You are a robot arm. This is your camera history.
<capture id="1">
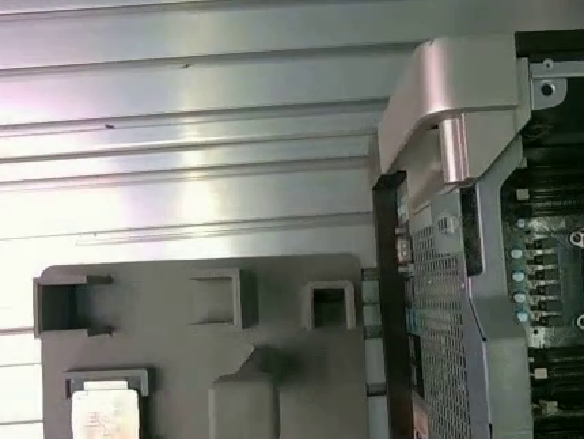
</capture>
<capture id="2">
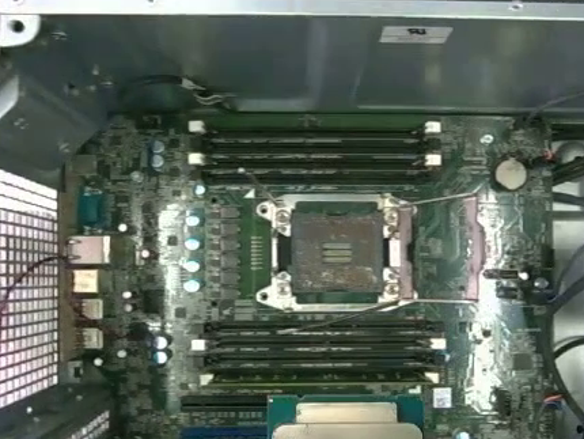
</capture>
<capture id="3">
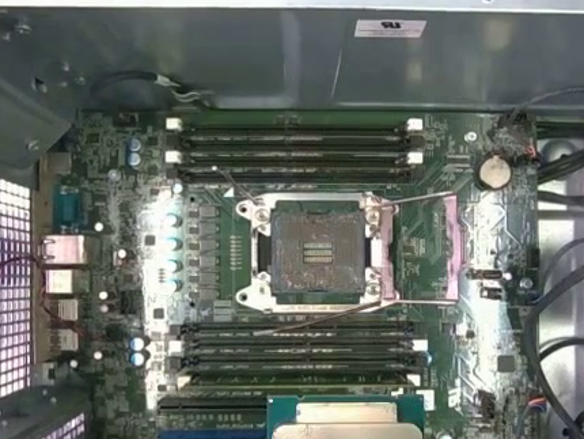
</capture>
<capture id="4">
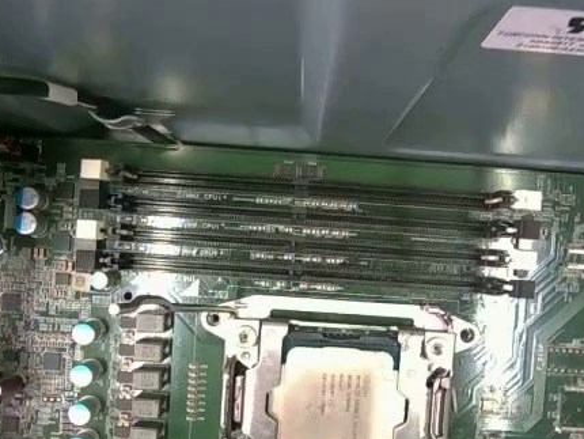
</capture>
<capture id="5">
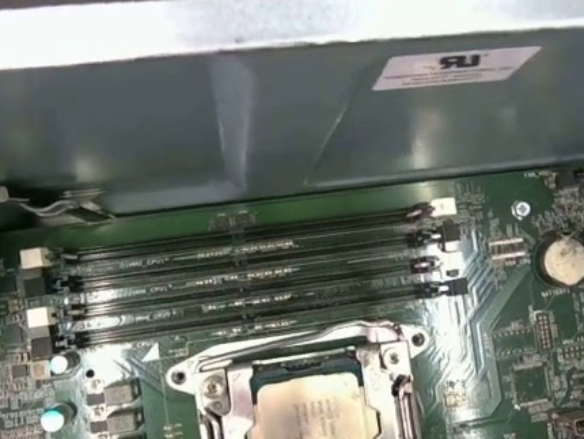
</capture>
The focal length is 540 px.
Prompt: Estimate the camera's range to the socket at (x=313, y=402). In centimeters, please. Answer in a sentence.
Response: From the viewpoint of this photo, the socket at (x=313, y=402) is 19.8 cm away.

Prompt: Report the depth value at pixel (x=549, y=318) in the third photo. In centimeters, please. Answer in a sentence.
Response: The distance between the lens and pixel (x=549, y=318) in the third photo is 35.0 cm.

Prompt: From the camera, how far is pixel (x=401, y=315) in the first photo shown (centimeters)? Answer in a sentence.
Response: The distance between the lens and pixel (x=401, y=315) in the first photo shown is 34.8 cm.

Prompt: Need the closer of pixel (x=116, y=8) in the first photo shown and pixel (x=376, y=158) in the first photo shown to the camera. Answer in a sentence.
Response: Comparing pixel (x=116, y=8) in the first photo shown and pixel (x=376, y=158) in the first photo shown, the smaller distance from the camera belongs to pixel (x=376, y=158) in the first photo shown.

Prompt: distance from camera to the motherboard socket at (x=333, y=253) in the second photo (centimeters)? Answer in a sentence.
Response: The motherboard socket at (x=333, y=253) in the second photo sits 34.6 cm from the camera.

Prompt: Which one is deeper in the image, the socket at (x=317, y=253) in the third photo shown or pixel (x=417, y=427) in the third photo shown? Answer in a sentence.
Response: Between pixel (x=417, y=427) in the third photo shown and the socket at (x=317, y=253) in the third photo shown, the greater distance from the camera belongs to the socket at (x=317, y=253) in the third photo shown.

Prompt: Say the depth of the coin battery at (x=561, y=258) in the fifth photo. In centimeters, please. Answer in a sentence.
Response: The scene depth at the coin battery at (x=561, y=258) in the fifth photo is 21.7 cm.

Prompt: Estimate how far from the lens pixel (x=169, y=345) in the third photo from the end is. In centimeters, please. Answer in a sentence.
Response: Looking through the camera, pixel (x=169, y=345) in the third photo from the end is about 32.0 cm away.

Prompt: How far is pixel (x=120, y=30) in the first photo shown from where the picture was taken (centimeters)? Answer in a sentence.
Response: The distance between the lens and pixel (x=120, y=30) in the first photo shown is 39.5 cm.

